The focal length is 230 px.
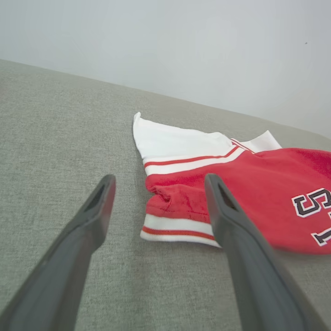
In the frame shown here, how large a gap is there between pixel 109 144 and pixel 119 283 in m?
0.137

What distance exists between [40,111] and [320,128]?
97.5cm

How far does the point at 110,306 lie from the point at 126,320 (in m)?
0.012

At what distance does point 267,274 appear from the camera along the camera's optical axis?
0.201 feet

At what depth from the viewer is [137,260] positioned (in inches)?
6.01

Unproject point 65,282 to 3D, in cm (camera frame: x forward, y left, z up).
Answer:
(5.9, 2.8, -3.3)

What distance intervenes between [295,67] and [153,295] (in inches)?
31.49

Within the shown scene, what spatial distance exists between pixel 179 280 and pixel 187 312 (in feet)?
0.066

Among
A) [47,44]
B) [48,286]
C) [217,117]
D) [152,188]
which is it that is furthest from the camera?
[47,44]

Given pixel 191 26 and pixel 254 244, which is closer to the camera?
pixel 254 244

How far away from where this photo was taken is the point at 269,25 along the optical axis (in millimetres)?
619

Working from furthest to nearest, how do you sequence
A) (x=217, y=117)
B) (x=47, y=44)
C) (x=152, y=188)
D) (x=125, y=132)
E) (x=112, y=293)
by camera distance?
(x=47, y=44) > (x=217, y=117) > (x=125, y=132) > (x=152, y=188) > (x=112, y=293)

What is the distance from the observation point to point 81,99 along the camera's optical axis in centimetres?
29.3

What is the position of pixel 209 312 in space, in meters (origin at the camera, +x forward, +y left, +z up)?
(0.145, -0.030, -0.099)

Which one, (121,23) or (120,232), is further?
(121,23)

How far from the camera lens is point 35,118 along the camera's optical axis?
226mm

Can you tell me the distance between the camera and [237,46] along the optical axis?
0.635 m

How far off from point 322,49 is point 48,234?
873 millimetres

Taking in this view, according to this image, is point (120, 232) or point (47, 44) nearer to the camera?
point (120, 232)

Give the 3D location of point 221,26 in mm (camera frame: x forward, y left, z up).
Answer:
(597, -147, 365)

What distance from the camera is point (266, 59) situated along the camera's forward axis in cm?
67.2

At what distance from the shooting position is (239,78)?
0.689m

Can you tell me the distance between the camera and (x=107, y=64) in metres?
0.589
